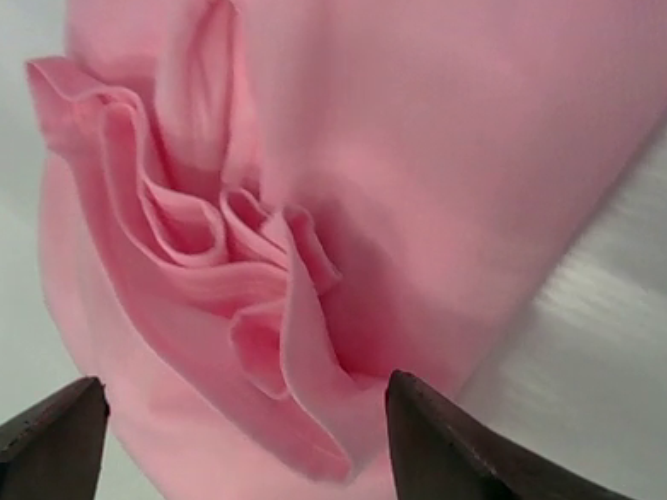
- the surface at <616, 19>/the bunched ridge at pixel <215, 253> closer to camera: the surface at <616, 19>
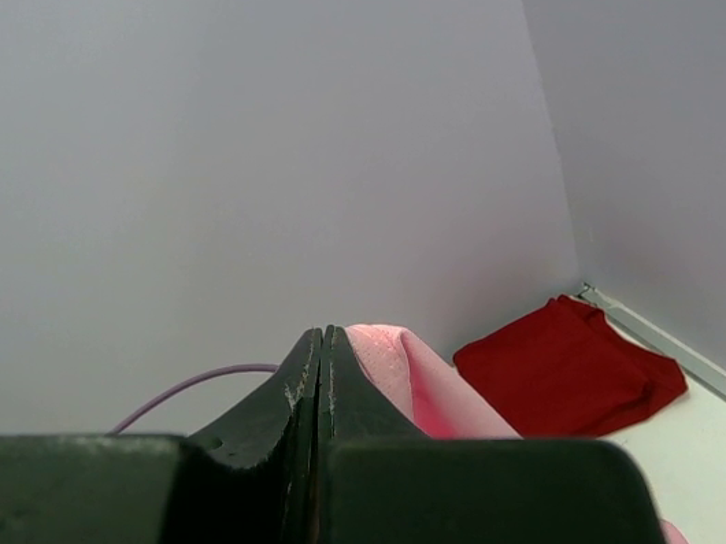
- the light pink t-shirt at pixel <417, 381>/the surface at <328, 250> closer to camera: the light pink t-shirt at pixel <417, 381>
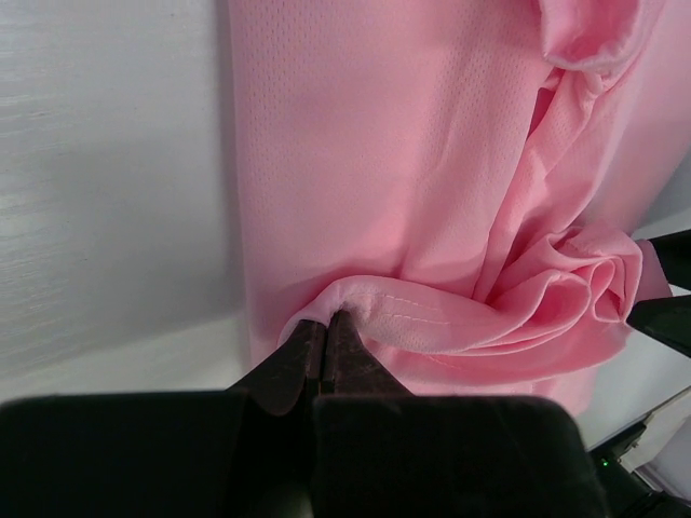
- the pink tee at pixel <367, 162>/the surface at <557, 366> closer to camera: the pink tee at pixel <367, 162>
